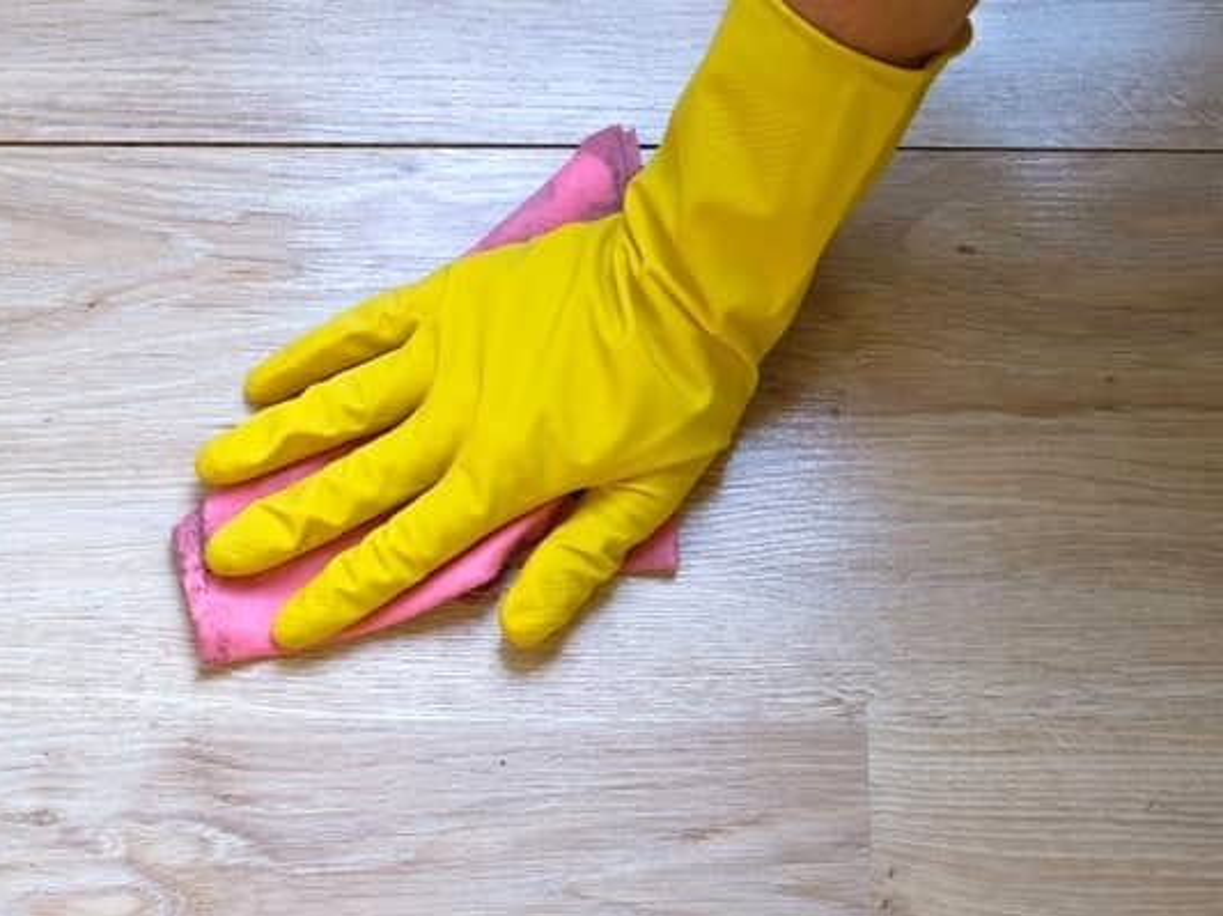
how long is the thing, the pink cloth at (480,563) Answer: 8.7 in.
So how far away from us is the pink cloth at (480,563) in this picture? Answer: 35.1 in.
